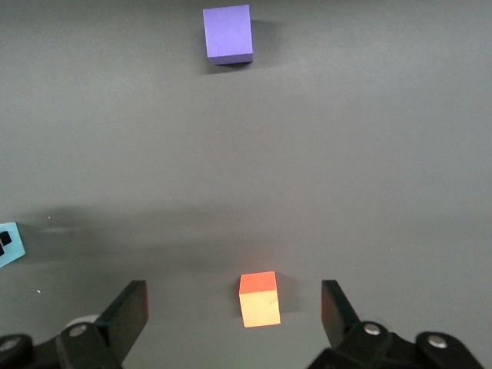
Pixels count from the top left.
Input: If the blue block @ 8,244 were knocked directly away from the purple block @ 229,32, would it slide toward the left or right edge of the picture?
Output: left
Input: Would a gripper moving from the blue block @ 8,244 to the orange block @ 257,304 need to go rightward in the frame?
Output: yes
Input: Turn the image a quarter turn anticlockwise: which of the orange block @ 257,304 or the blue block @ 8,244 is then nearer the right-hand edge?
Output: the orange block
